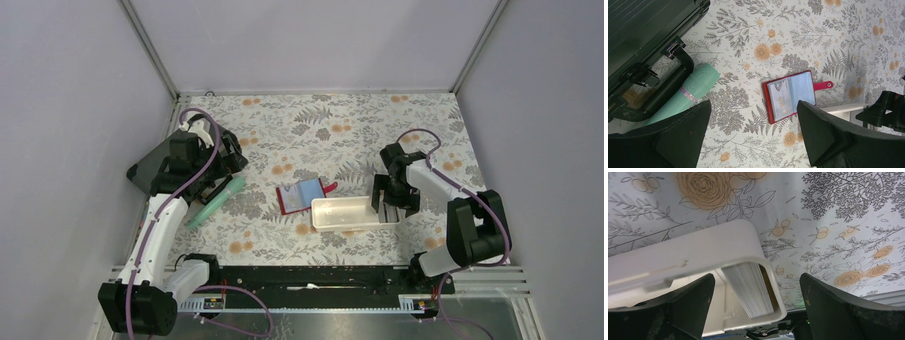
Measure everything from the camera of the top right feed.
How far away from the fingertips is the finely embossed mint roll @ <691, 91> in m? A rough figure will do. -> 0.15 m
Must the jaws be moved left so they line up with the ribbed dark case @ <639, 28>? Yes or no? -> yes
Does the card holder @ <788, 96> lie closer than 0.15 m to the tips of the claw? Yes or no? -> no
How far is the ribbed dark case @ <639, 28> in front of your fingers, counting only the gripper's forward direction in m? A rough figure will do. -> 0.07 m
